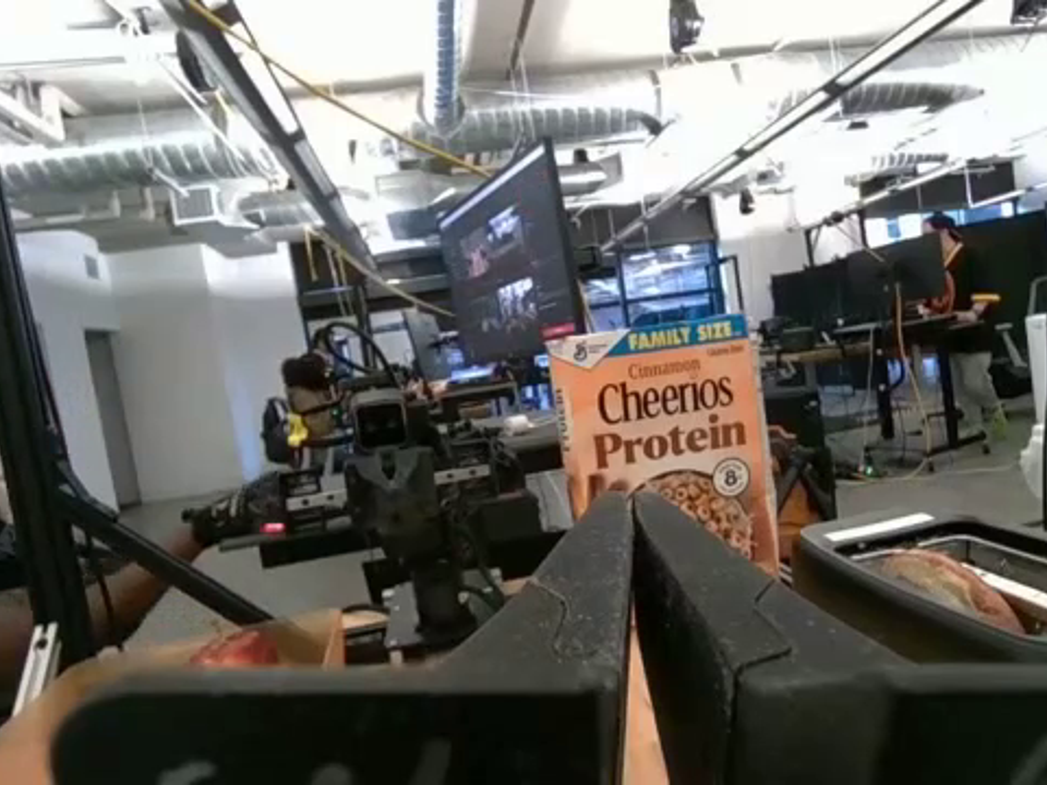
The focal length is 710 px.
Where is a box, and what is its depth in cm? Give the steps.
Pixel: (657, 391)
Endpoints: (565, 467), (766, 442)
Apparent span = sqrt((766 - 565)^2 + (467 - 442)^2) = 203 px
Physical span: about 21.7 cm
Distance = focal length * physical span / apparent span = 710 * 21.7 / 203 = 75.9 cm
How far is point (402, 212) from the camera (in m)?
4.88
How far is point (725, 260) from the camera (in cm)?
521.0
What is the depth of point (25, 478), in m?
0.67
